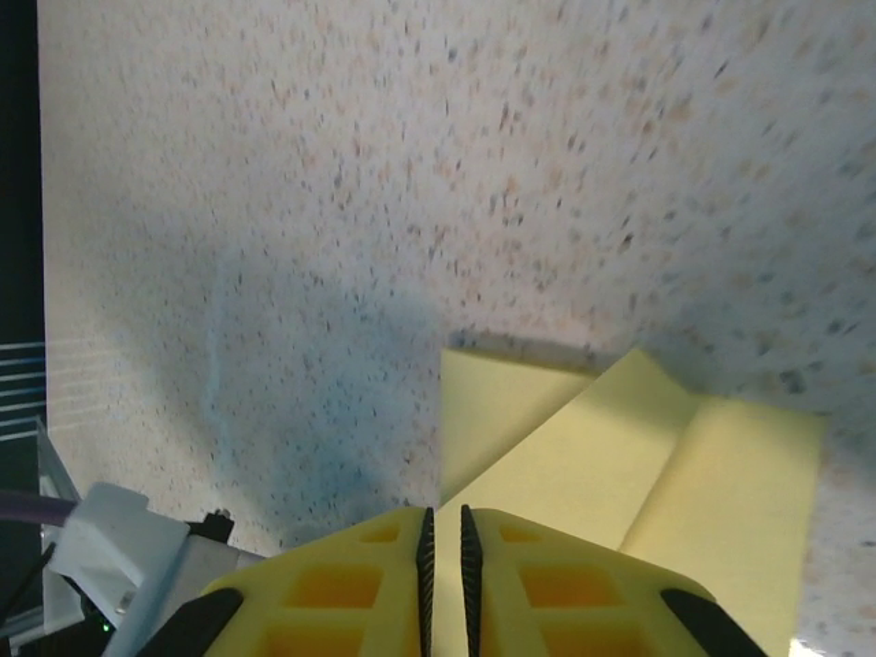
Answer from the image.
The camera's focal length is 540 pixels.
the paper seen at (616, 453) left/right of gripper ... Right
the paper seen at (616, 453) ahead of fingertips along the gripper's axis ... 3.5 centimeters
